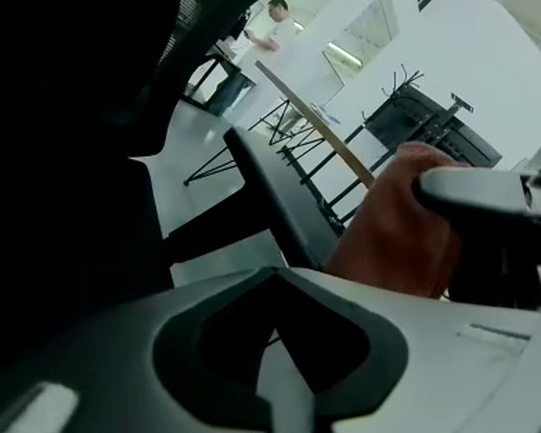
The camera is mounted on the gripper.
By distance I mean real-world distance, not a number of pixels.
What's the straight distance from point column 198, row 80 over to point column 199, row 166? Measured in 3D, the distance from point column 198, row 80 to point column 199, row 166 is 5 feet.
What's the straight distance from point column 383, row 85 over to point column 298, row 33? Measured in 3D, the distance from point column 383, row 85 to point column 298, row 33 is 4 feet.
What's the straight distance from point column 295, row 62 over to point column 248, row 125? Measured in 3D, the distance from point column 295, row 62 to point column 248, row 125 is 3 feet.
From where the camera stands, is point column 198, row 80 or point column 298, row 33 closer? Weighing point column 198, row 80 against point column 298, row 33 for camera distance, the nearer is point column 298, row 33.
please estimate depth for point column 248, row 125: The range from the camera to point column 248, row 125 is 7 feet.
